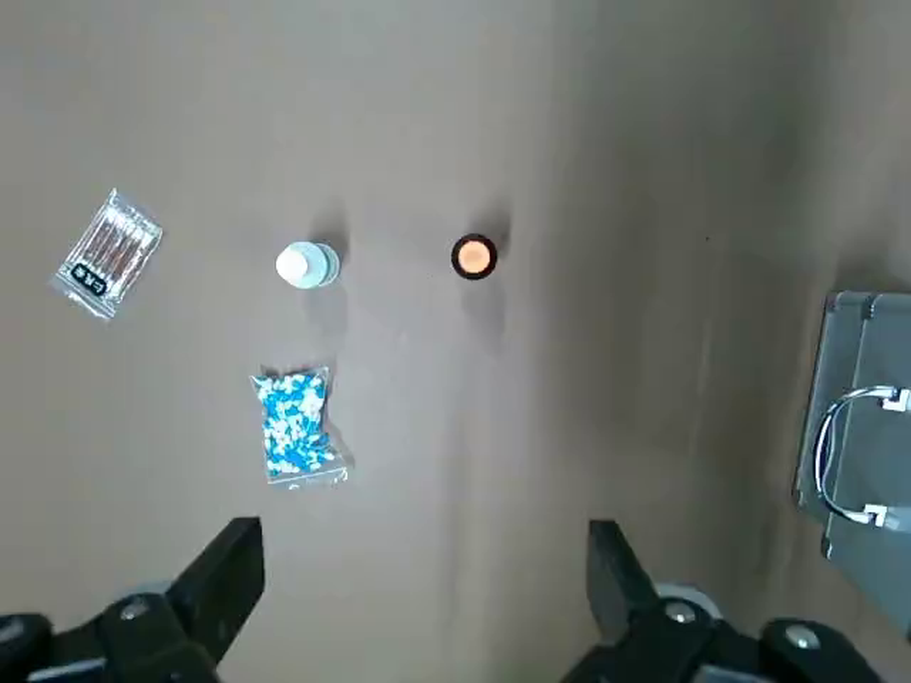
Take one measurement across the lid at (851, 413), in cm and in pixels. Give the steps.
Real size ≈ 27.8 cm
Edge pixels: (851, 290), (851, 578)
Size in pixels = 578 − 290 = 288 px
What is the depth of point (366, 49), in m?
0.569
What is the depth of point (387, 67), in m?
0.571
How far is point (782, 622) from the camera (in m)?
0.093
